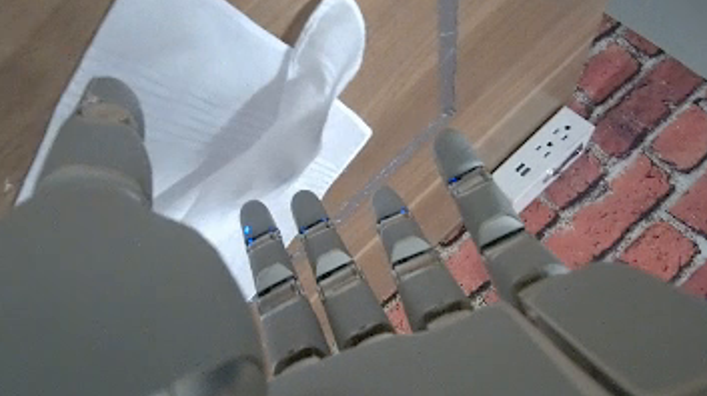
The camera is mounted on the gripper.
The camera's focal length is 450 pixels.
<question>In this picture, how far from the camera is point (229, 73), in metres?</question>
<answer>That's 0.217 metres.</answer>
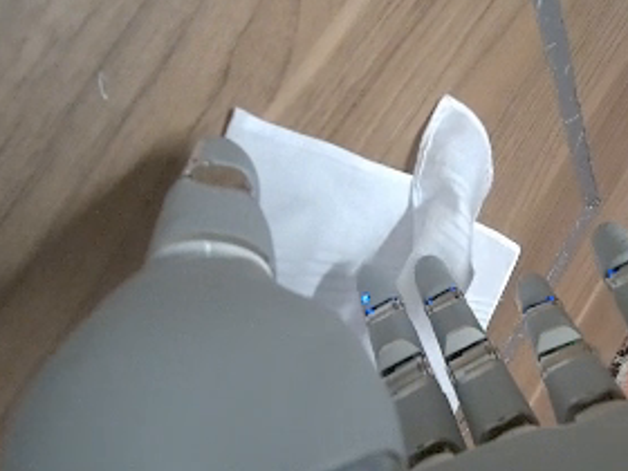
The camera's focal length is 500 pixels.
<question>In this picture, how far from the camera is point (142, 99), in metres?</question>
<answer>That's 0.158 metres.</answer>
